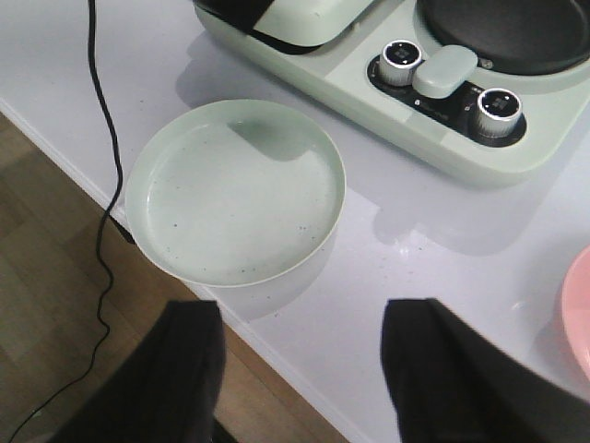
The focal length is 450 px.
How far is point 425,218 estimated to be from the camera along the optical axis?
1.252ft

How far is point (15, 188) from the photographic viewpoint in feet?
4.52

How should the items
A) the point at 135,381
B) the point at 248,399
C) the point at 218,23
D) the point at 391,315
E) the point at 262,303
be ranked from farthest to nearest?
the point at 248,399
the point at 218,23
the point at 262,303
the point at 391,315
the point at 135,381

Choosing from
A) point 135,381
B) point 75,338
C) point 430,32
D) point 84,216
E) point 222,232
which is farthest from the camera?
point 84,216

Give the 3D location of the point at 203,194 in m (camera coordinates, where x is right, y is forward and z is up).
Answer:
(-0.078, 0.398, 0.014)

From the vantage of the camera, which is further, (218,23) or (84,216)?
(84,216)

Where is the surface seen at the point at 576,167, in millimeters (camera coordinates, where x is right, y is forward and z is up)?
(248, 399, 38)

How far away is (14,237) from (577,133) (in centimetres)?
138.0

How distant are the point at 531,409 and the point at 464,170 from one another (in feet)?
0.99

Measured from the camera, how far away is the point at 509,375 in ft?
0.26

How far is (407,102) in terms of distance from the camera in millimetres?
364

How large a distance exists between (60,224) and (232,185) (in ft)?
3.60

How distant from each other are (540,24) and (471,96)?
117 millimetres

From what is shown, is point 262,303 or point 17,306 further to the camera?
point 17,306

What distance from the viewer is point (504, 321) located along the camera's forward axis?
13.33 inches

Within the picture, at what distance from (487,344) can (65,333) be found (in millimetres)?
1267

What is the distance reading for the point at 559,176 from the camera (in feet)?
1.30

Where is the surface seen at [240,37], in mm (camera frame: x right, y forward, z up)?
(-48, 422, 160)

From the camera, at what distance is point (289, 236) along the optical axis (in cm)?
37.2

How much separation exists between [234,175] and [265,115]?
0.07m

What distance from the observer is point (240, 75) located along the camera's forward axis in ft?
1.55

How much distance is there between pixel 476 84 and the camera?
371 mm

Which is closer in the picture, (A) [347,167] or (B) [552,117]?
(B) [552,117]
